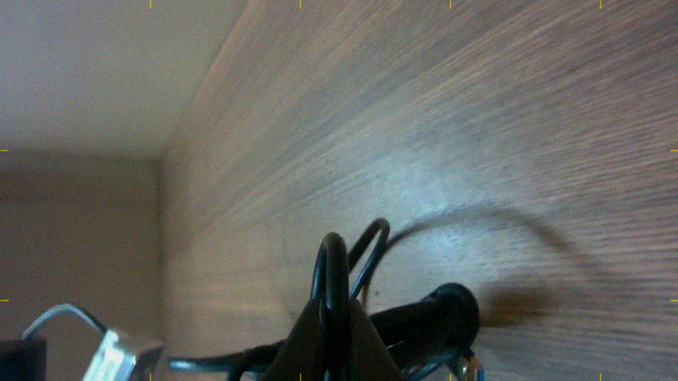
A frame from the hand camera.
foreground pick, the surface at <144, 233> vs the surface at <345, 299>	surface at <345, 299>
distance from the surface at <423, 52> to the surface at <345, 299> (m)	0.176
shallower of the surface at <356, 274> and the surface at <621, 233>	surface at <621, 233>
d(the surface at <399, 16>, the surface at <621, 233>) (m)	0.179
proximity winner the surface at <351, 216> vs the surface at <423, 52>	surface at <423, 52>
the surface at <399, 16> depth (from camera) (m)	0.229
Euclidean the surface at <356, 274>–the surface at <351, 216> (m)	0.043
